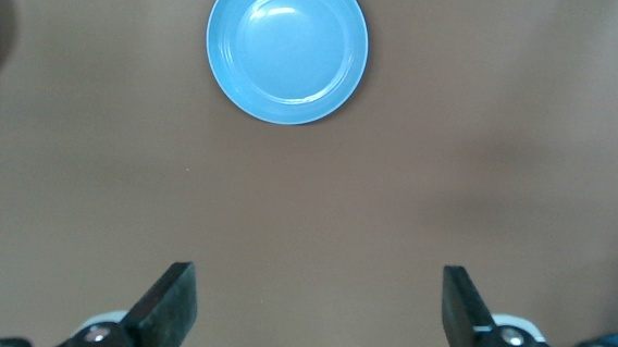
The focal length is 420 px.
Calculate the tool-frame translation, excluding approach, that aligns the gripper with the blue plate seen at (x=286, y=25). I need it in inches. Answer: left by 3 inches, then up by 5 inches
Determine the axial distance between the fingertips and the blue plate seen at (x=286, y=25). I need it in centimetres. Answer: 39 centimetres
